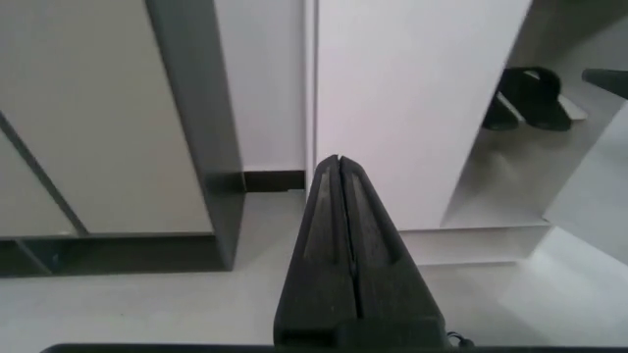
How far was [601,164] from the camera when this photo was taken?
45.6cm

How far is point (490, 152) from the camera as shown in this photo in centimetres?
67.9

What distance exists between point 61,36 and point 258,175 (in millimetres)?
468

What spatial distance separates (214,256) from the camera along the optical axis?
60.0 cm

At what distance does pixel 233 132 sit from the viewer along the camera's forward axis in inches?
25.70

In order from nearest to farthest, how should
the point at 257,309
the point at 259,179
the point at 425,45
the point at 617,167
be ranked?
the point at 425,45 → the point at 617,167 → the point at 257,309 → the point at 259,179

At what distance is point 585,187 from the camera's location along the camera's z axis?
1.584ft

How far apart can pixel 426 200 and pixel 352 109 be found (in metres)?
0.202

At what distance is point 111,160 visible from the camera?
0.424 m

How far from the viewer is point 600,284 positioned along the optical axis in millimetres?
605

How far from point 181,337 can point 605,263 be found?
0.825m

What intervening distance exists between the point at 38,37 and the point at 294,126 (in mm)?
429

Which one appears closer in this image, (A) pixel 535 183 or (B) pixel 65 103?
(B) pixel 65 103

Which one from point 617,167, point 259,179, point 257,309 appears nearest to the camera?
point 617,167

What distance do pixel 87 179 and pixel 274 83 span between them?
0.348 metres

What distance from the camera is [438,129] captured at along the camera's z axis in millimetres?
407

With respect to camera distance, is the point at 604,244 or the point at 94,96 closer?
the point at 94,96

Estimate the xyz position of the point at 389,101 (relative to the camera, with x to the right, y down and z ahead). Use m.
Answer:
(0.090, -0.095, 0.378)

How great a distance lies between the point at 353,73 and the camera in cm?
35.5

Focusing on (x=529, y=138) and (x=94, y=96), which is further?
(x=529, y=138)

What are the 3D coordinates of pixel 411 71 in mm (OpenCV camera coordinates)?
(110, -123, 355)

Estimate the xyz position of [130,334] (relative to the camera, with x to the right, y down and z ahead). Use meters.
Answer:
(-0.306, 0.256, 0.530)

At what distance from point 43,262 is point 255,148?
0.441 m
